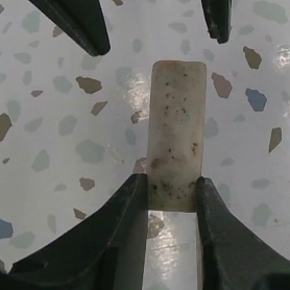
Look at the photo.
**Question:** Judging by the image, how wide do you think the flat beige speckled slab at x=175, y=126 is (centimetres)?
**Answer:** 2.0 centimetres

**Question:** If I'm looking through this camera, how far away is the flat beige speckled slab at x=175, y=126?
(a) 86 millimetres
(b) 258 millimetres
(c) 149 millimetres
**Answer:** (c)

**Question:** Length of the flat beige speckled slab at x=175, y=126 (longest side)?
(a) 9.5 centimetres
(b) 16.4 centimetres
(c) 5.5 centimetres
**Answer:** (c)

